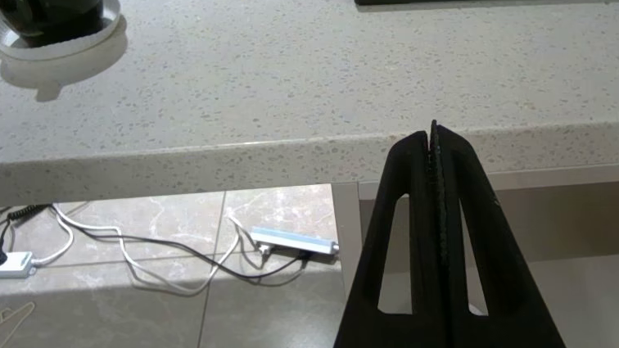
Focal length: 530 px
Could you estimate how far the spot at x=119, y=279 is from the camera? 1.373 meters
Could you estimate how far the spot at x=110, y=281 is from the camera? 1.371 meters
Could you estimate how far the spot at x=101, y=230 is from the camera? 1.489 meters
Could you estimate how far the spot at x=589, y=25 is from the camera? 0.388 meters
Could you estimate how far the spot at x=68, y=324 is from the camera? 1.297 meters
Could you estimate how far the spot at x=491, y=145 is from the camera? 0.320 meters
